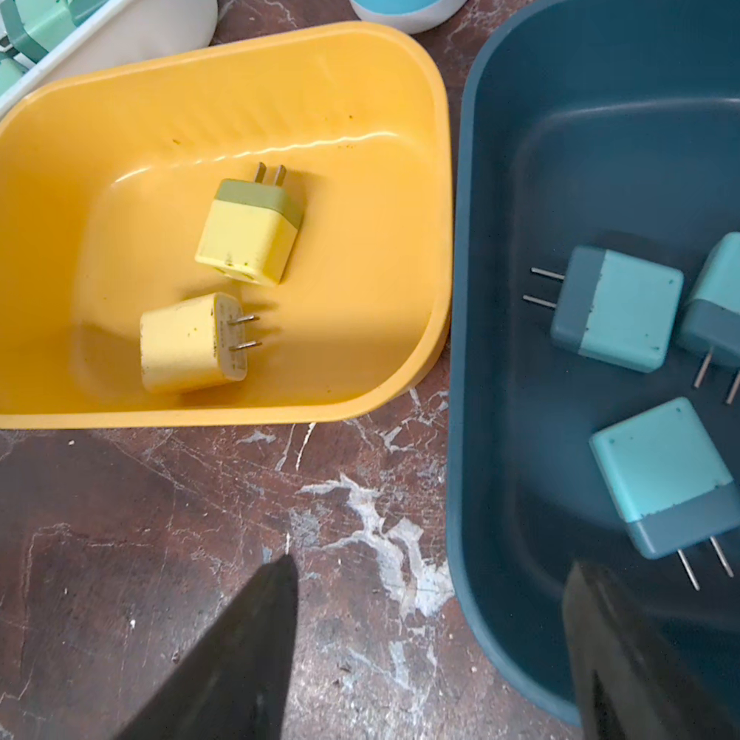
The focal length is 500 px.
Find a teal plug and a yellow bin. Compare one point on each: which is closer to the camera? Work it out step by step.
Teal plug: at (614, 310), depth ≈ 20.5 cm
Yellow bin: at (107, 159), depth ≈ 29.6 cm
Compare the depths: 20.5 < 29.6
Answer: teal plug
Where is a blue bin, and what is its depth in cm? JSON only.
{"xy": [683, 107], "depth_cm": 24.3}
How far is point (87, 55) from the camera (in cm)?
26.9
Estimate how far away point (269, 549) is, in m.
0.243
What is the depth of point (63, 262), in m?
0.288
